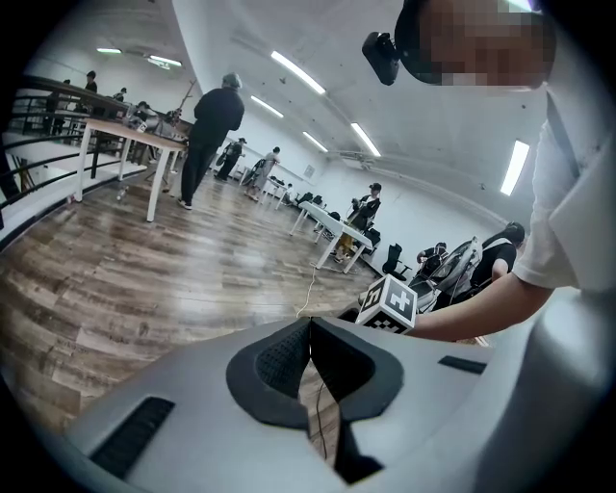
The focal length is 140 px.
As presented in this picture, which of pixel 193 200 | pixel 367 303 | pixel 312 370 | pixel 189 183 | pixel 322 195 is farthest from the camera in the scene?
pixel 322 195

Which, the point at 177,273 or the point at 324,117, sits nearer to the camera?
the point at 177,273

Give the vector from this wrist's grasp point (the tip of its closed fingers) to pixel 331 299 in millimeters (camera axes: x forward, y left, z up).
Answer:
(1534, -254, -589)

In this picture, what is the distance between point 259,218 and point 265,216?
0.383 meters

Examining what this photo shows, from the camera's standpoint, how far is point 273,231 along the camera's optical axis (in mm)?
2677

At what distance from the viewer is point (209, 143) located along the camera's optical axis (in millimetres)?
1312

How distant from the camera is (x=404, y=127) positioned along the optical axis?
271.8cm

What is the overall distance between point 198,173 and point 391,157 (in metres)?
4.487

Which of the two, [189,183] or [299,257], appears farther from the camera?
[299,257]

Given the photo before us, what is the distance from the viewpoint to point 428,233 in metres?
3.202

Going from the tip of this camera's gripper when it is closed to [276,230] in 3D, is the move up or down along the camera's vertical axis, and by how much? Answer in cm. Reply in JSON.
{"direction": "up", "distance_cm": 34.7}

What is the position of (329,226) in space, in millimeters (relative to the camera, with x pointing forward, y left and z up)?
(2142, -303, 281)

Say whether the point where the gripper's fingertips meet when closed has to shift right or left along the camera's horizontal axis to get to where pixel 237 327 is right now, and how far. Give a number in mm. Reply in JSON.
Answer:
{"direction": "left", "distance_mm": 447}

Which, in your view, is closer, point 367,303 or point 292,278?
point 367,303

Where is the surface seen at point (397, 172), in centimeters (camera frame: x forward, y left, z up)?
(368.7, -264.0, 217.0)

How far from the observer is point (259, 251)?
172.8cm

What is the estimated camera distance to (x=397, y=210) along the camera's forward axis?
157.59 inches

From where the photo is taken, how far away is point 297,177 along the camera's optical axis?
6.360 meters

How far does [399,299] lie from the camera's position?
185 millimetres

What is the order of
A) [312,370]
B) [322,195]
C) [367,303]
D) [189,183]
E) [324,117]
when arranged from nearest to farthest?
[367,303], [312,370], [189,183], [324,117], [322,195]

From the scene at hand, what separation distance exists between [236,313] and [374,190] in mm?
2981

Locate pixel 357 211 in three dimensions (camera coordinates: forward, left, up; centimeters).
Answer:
(276.9, -95.7, 68.0)

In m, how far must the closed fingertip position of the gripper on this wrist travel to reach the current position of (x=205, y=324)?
0.902

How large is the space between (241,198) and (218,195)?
29.59 inches

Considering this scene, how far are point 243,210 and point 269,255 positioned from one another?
1575 mm

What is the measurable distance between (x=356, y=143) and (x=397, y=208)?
285.4 centimetres

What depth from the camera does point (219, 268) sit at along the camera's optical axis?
43.93 inches
